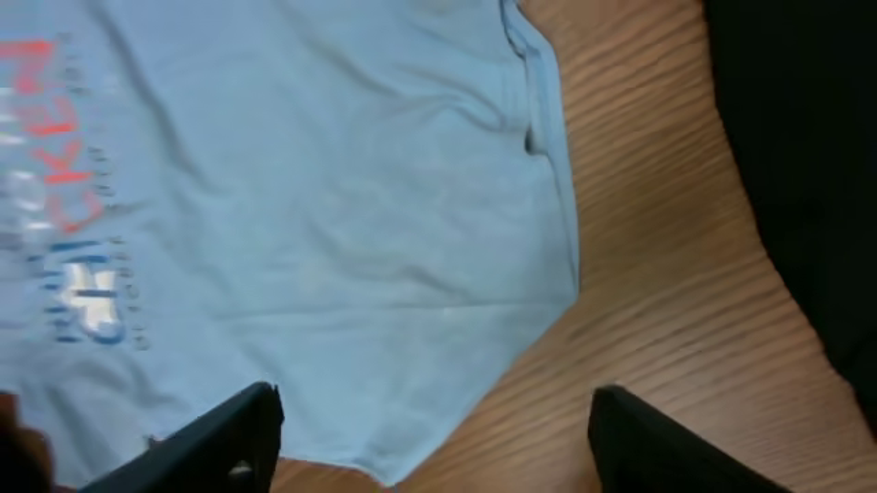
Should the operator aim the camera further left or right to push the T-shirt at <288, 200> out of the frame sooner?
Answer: right
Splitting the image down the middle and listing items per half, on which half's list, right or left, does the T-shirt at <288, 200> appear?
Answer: left
